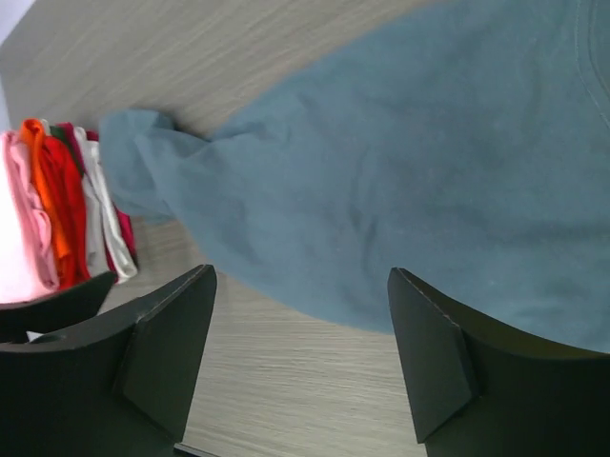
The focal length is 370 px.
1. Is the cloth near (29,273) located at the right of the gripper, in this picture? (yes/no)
no
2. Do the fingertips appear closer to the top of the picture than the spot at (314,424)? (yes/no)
yes
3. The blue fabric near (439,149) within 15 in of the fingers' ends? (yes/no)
yes
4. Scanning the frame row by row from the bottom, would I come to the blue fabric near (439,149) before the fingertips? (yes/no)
no
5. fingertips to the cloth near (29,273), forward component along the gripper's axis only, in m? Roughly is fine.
0.15 m
